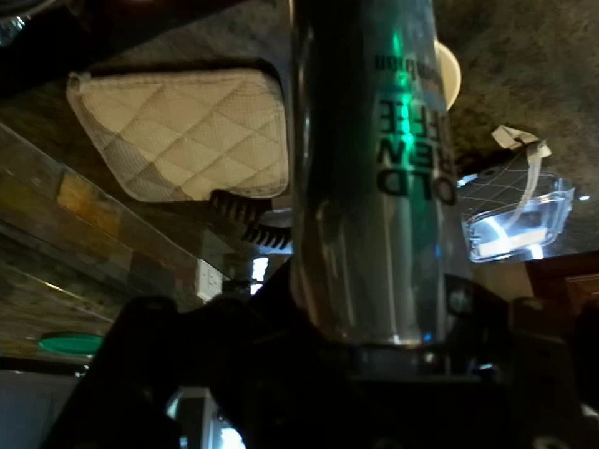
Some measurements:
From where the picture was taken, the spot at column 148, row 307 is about 113 millimeters away.
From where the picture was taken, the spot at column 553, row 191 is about 570 millimeters away.
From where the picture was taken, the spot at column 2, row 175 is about 433 millimeters away.
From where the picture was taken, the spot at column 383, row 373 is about 108 millimeters away.
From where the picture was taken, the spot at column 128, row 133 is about 465 millimeters away.
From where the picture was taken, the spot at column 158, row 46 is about 379 millimeters away.
